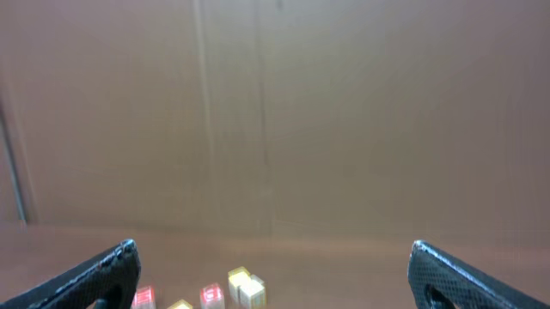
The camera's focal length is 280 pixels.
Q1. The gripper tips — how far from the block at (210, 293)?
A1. 15.3 in.

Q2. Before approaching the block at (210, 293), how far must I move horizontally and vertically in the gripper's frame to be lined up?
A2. 3.8 in to the left, 11.8 in down.

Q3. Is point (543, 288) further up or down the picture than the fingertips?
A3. Down.

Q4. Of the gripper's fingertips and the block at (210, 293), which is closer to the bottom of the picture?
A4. The block at (210, 293).

